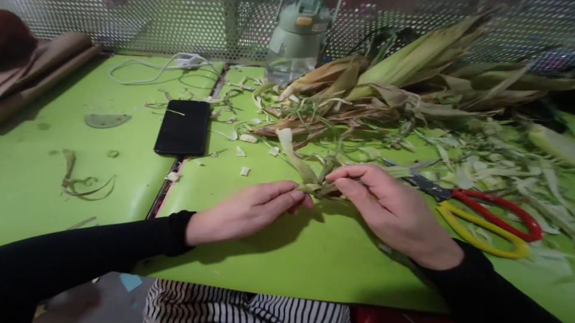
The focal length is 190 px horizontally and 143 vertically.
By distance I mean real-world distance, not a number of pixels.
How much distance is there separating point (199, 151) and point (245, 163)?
0.274ft

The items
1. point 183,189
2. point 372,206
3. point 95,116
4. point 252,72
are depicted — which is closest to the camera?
point 372,206

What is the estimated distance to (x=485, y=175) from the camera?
0.375 metres

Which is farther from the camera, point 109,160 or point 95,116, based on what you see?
point 95,116

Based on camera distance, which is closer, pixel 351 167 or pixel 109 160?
pixel 351 167

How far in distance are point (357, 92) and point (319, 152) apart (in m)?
0.162

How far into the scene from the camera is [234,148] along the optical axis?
307 mm

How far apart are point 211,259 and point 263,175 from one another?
160 mm

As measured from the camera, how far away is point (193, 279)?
0.188 metres

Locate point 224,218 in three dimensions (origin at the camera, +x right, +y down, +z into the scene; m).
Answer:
(-0.058, 0.069, 0.160)

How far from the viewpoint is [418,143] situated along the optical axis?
0.416m

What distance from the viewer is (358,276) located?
0.765 ft

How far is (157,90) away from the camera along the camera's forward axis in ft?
1.197

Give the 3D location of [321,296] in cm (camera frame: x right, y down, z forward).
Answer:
(3.6, 20.3, 21.9)

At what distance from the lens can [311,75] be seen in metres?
0.366

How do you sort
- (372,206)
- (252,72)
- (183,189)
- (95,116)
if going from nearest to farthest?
(372,206)
(183,189)
(95,116)
(252,72)

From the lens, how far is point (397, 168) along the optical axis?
9.32 inches

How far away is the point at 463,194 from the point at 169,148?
1.486 ft

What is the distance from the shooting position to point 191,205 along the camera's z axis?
23.1 centimetres

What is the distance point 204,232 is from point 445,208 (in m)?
0.329

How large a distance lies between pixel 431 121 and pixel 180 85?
52.8 cm

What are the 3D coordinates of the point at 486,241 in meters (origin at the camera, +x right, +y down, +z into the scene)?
(0.246, 0.138, 0.303)
